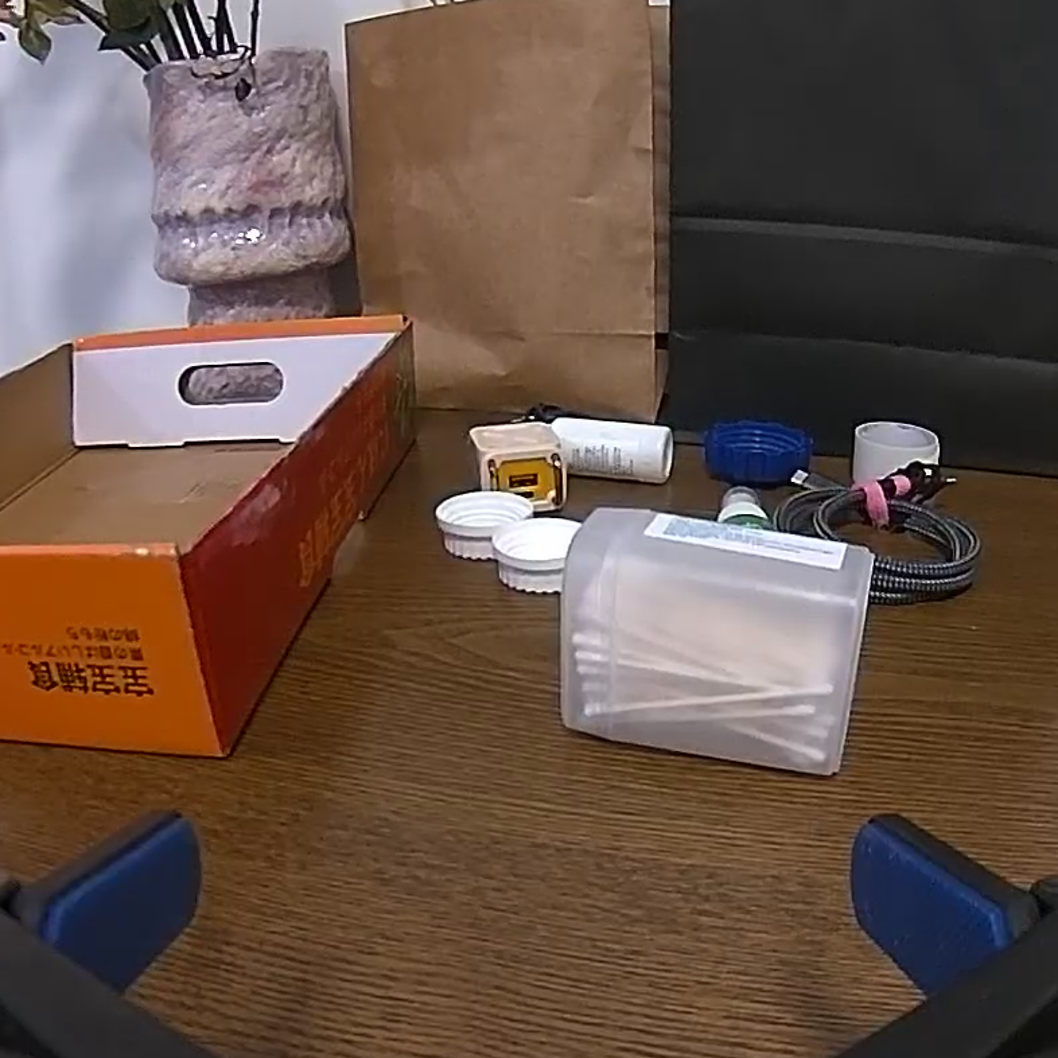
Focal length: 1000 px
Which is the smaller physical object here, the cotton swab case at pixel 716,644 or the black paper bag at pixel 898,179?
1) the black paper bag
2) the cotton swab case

2

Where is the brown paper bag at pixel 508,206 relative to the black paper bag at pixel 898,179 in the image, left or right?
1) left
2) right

1

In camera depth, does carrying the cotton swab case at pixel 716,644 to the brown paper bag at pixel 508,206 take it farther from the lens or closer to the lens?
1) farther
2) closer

1

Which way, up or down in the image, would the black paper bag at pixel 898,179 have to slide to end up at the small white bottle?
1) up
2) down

2

